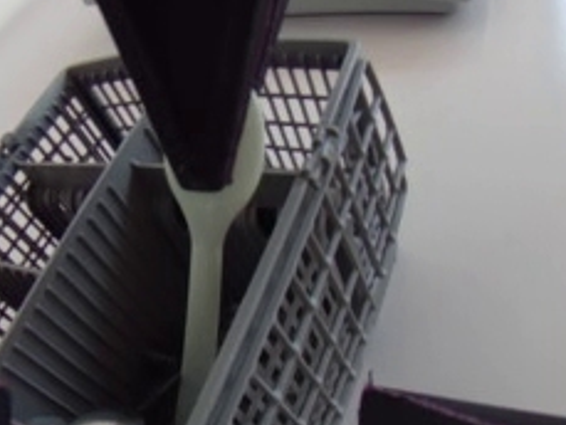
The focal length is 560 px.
Check which of the spot at [354, 97] and the spot at [502, 60] is farther from the camera. Answer in a sentence. Of the spot at [354, 97] and the spot at [502, 60], the one farther from the camera is the spot at [502, 60].
Tell me how far into the scene the spot at [389, 206] sits, measured from the camera. Answer in a sentence. From the lens, the spot at [389, 206] is about 8.9 inches away.
how far apart the spot at [389, 206] and the spot at [362, 337]
Answer in a sentence. The segment joining the spot at [389, 206] and the spot at [362, 337] has a length of 2.1 inches.
What is the Euclidean distance between the spot at [535, 329] and the spot at [354, 97]? Answer in a sentence. In the real scene, the spot at [535, 329] and the spot at [354, 97] are separated by 5.2 inches, point to point.
How far does the camera sit from the spot at [362, 337]? Answer in a sentence. The spot at [362, 337] sits 8.3 inches from the camera.
Depth to the spot at [142, 189], please. Answer in a sentence. The spot at [142, 189] sits 8.0 inches from the camera.
Range to the spot at [535, 329]? Answer in a sentence. From the viewpoint of this photo, the spot at [535, 329] is 9.0 inches away.
